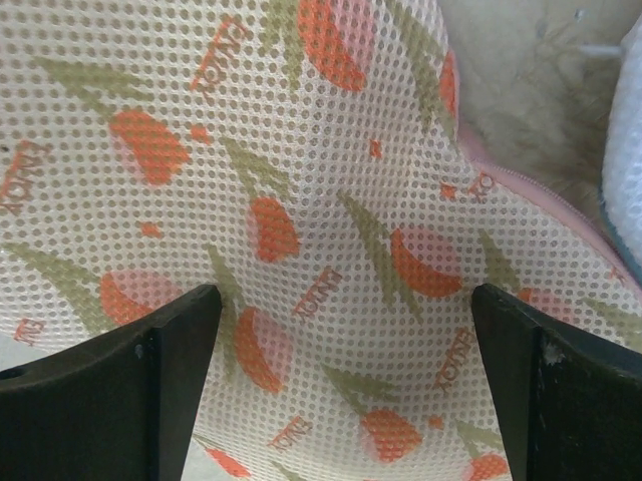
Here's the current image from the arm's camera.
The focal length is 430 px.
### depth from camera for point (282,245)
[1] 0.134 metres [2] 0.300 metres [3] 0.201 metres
[1]

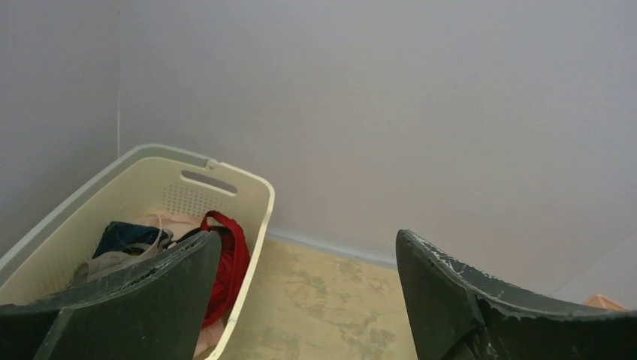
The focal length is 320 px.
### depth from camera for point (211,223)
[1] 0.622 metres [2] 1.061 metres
[1]

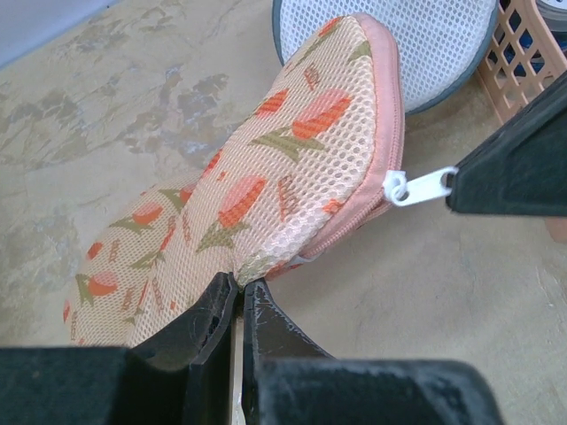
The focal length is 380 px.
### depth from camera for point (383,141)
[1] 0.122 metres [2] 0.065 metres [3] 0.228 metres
[1]

